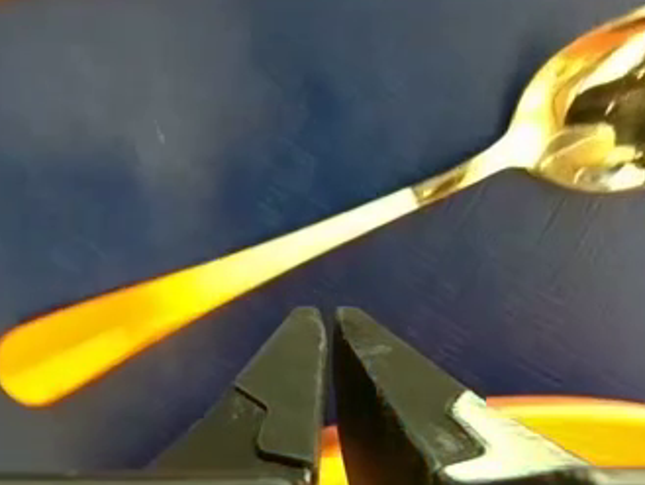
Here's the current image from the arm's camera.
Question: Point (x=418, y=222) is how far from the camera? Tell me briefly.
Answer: Relative to the camera, point (x=418, y=222) sits at a depth of 5.4 inches.

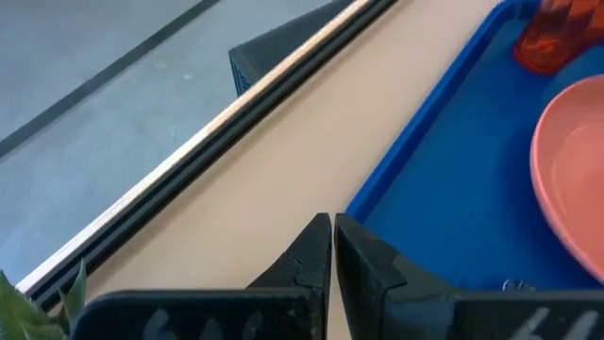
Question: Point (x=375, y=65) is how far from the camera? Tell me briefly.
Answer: Relative to the camera, point (x=375, y=65) sits at a depth of 17.3 inches.

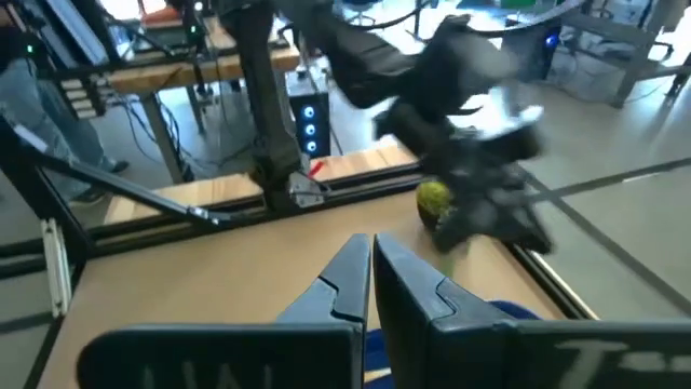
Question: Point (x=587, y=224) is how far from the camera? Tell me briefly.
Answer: Relative to the camera, point (x=587, y=224) sits at a depth of 82.1 inches.

